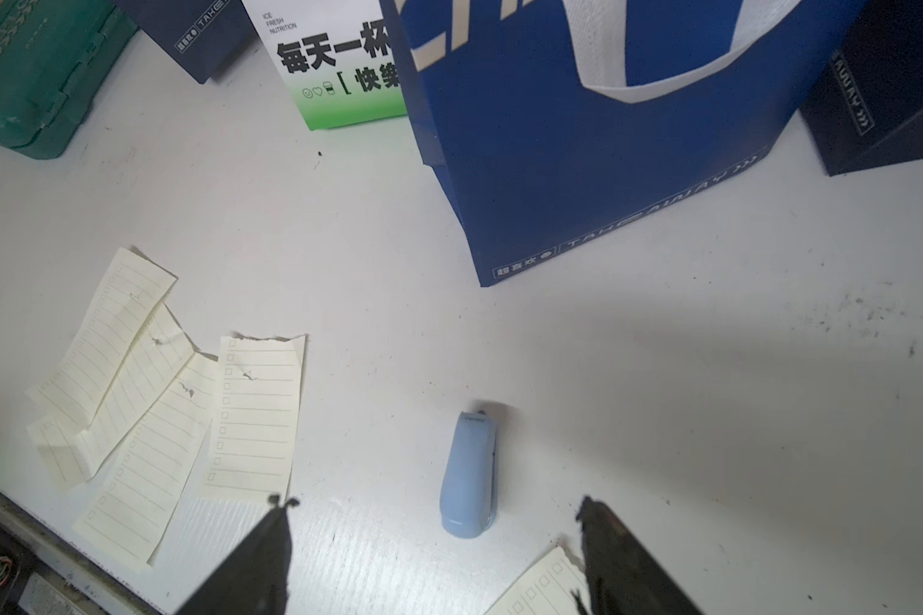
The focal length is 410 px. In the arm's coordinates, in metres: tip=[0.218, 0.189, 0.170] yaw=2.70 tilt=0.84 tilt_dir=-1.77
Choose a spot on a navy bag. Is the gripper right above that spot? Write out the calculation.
Navy bag: pixel (607, 72)
Where the gripper would land: (500, 488)
Offset right in the image ≈ 0.064 m
Offset up in the image ≈ 0.155 m
Image right, in the arm's axes = (cos(yaw), sin(yaw)) = (cos(2.70), sin(2.70)) = (-0.904, 0.427)
Image up, in the arm's axes = (-sin(yaw), cos(yaw)) = (-0.427, -0.904)
Move = offset right × image right + offset up × image up = 0.064 × (-0.904, 0.427) + 0.155 × (-0.427, -0.904) = (-0.124, -0.113) m
Target = tip + move = (0.218, 0.189) + (-0.124, -0.113) = (0.094, 0.076) m
Length of the move = √((-0.124)² + (-0.113)²) = 0.168 m
Lined up (within 0.02 m)? 0.168 ≥ 0.02, so no
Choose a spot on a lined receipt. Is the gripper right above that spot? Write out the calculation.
Lined receipt: pixel (255, 419)
Where the gripper would land: (500, 488)
Offset right in the image ≈ -0.174 m
Offset up in the image ≈ 0.039 m
Image right, in the arm's axes = (cos(yaw), sin(yaw)) = (cos(2.70), sin(2.70)) = (-0.904, 0.427)
Image up, in the arm's axes = (-sin(yaw), cos(yaw)) = (-0.427, -0.904)
Move = offset right × image right + offset up × image up = -0.174 × (-0.904, 0.427) + 0.039 × (-0.427, -0.904) = (0.141, -0.110) m
Target = tip + move = (0.218, 0.189) + (0.141, -0.110) = (0.359, 0.079) m
Length of the move = √(0.141² + (-0.110)²) = 0.179 m
Lined up (within 0.02 m)? 0.179 ≥ 0.02, so no
